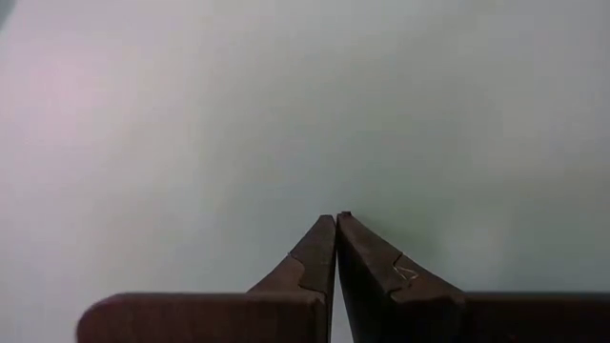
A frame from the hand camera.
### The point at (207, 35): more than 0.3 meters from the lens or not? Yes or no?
no

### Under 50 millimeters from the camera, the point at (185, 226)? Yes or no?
no

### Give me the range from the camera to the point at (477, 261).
9.7 centimeters, roughly.

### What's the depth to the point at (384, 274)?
Somewhere near 6.4 centimeters.

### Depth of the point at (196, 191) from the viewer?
12.1 centimeters.

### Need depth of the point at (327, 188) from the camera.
The depth is 10.8 centimeters.

